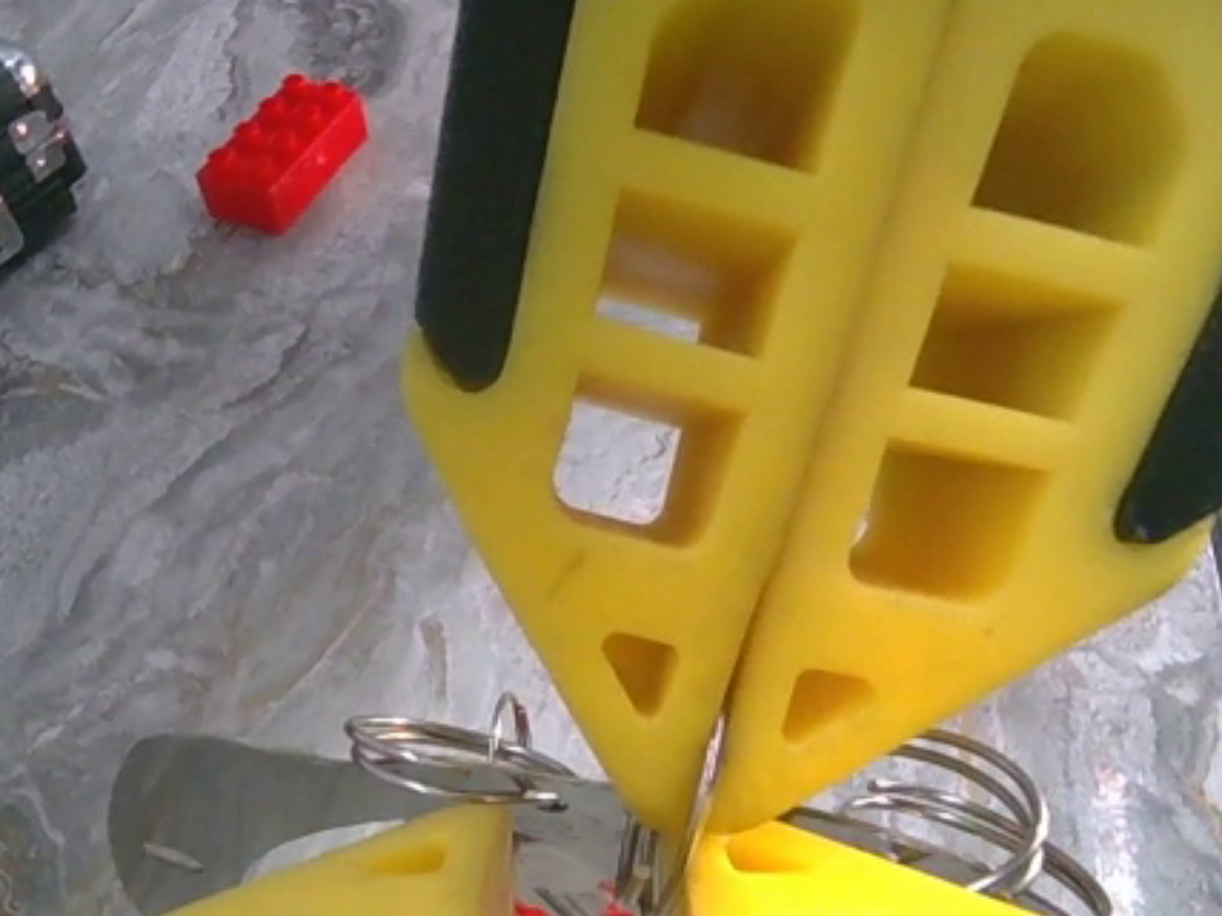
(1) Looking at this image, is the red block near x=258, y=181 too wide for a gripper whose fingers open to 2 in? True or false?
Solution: False
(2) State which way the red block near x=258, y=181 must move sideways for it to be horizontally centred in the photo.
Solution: right
